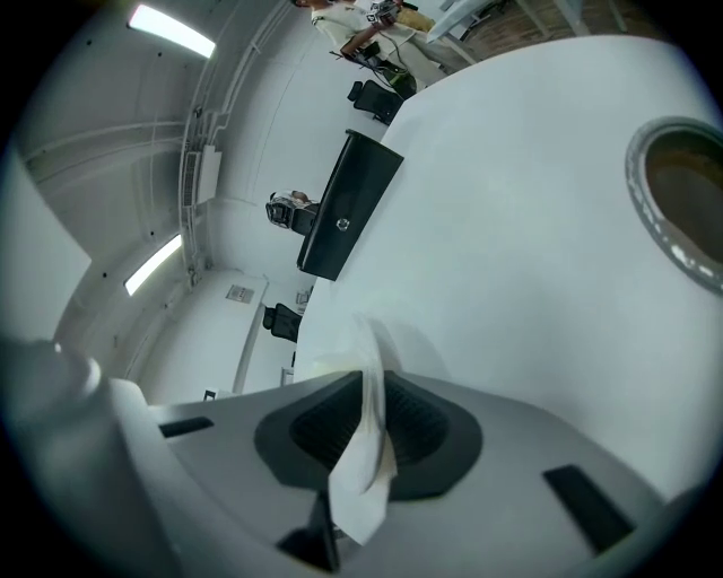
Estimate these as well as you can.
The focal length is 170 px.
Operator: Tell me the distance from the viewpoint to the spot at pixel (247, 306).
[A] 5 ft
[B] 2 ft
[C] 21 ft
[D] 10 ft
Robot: [D] 10 ft
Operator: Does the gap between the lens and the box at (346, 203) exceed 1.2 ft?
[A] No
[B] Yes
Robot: [A] No
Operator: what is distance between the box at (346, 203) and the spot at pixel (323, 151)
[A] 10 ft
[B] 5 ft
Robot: [A] 10 ft
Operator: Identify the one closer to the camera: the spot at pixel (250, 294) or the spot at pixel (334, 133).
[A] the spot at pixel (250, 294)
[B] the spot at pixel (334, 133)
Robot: [B] the spot at pixel (334, 133)
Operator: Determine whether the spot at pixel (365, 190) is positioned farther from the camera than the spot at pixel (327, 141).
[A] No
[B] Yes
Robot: [A] No
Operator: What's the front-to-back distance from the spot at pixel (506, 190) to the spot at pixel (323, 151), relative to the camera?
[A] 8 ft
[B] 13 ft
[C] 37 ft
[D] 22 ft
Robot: [A] 8 ft
